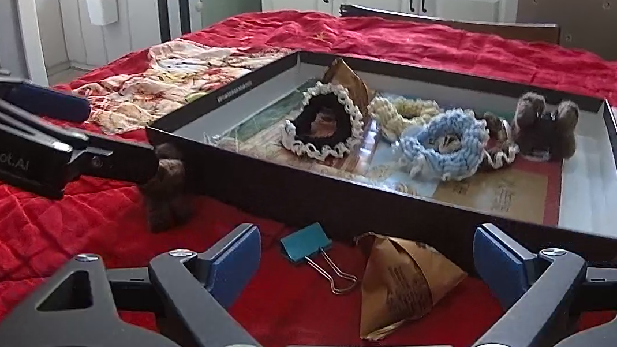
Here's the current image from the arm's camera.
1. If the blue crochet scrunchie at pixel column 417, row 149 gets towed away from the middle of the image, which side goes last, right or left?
left
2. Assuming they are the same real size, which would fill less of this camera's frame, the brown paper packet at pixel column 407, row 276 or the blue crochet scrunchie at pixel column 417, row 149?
the blue crochet scrunchie
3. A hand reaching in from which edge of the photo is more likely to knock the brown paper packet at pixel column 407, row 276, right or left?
right
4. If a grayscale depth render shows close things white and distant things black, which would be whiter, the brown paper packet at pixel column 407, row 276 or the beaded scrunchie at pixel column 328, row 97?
the brown paper packet
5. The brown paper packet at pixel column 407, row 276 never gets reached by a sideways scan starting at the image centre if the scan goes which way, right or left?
left
